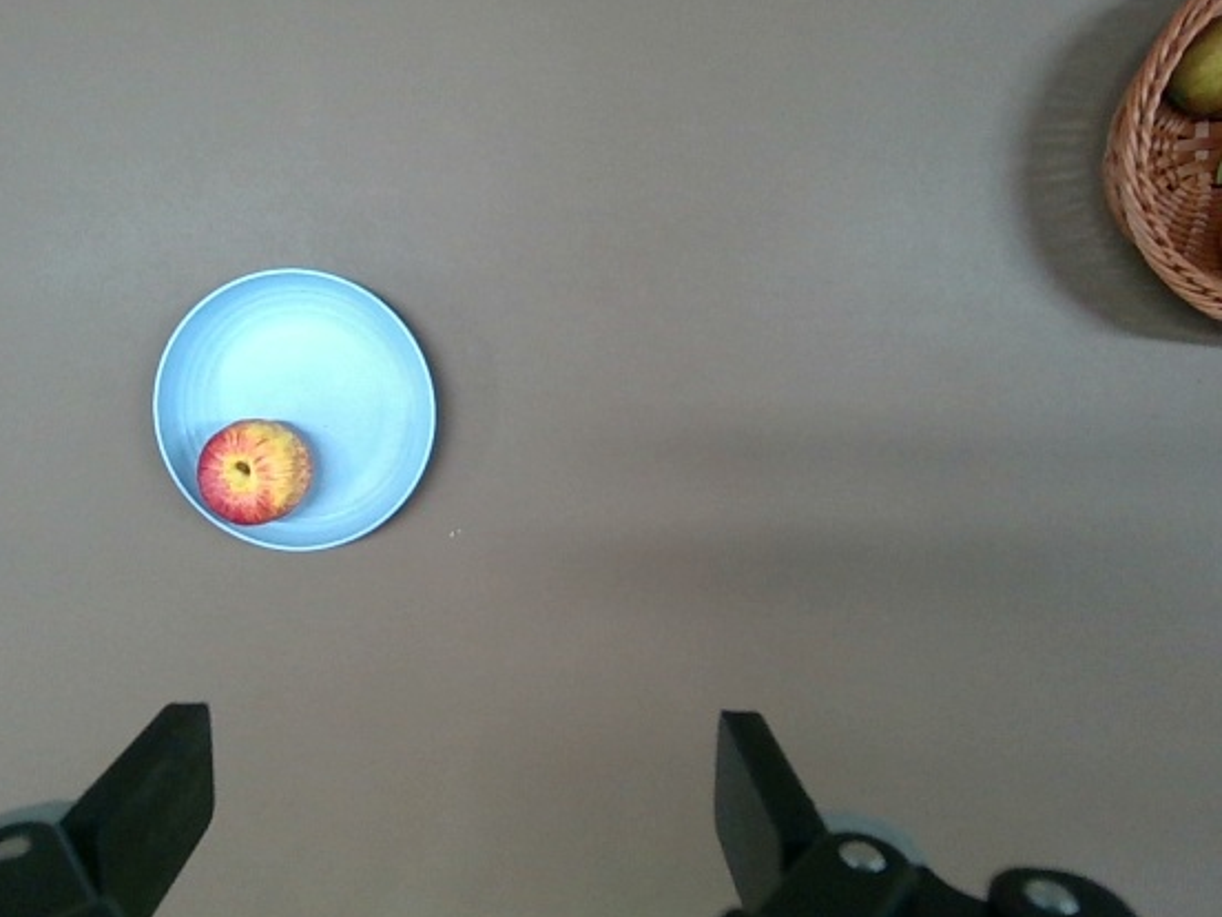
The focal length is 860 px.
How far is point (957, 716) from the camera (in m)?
0.659
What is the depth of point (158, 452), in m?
0.631
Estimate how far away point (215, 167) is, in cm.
60.6
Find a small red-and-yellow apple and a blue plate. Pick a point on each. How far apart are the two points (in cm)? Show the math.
Small red-and-yellow apple: pixel (255, 464), depth ≈ 57.2 cm
Blue plate: pixel (299, 348), depth ≈ 61.6 cm
Offset in the image plane ≈ 8.3 cm
Depth offset = 61.6 − 57.2 = 4.4 cm
Straight-line distance = √(offset in the image plane² + depth offset²) = √(8.3² + 4.4²) = 9.4 cm
